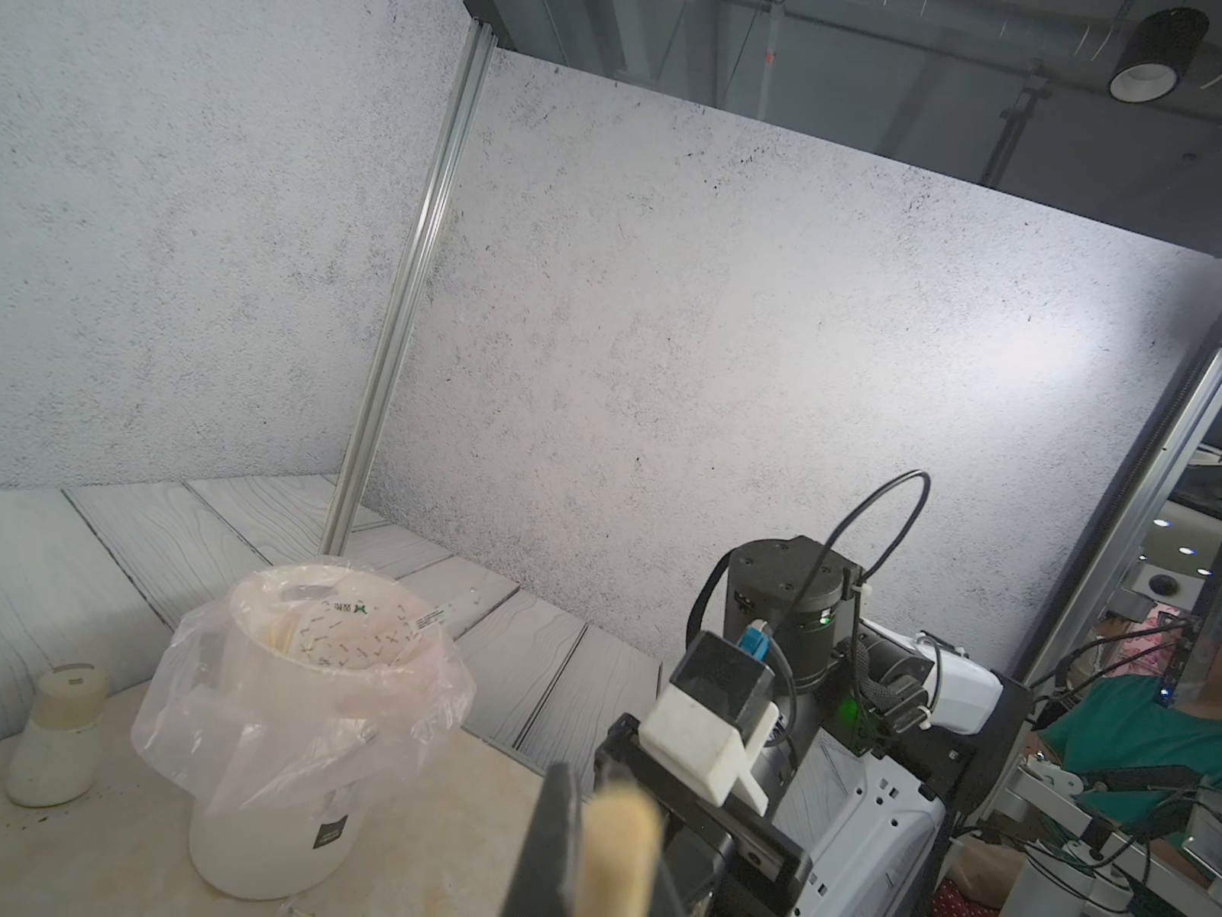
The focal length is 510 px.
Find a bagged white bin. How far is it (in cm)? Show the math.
Position in the image: (313, 682)
Edge pixels: (180, 623), (382, 797)
Size in pixels = √((382 - 180)² + (797 - 623)²) = 267 px
Real size ≈ 21.2 cm
Depth = focal length · real size / size in pixels = 510 · 21.2 / 267 = 40.5 cm
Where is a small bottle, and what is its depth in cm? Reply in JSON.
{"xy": [53, 766], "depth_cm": 46.4}
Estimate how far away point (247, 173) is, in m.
0.558
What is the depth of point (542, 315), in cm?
79.4
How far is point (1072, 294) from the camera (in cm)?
61.3
